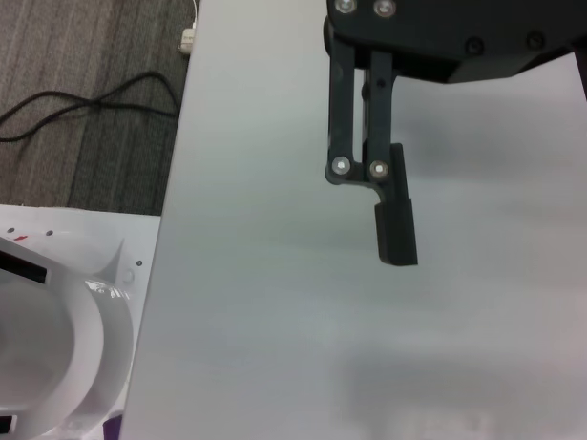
For the log: distance between the spot at <532, 93> and the white table at <260, 278> (millimetres)? Number only. Answer: 141
Which is further off, the spot at <79, 170> or the white table at <260, 278>? Answer: spot at <79, 170>
What's the camera's distance to the spot at <345, 45> (millimetres)? Number only. Answer: 151
I want to know how far the spot at <532, 93> is from the camera. I need it in millimetres. Number only. Answer: 250
Depth check: which is nearer the camera, the spot at <293, 131> or the spot at <83, 143>? Answer: spot at <293, 131>
Camera-to-spot at <485, 199> range (millimetres)? Number only. Answer: 238
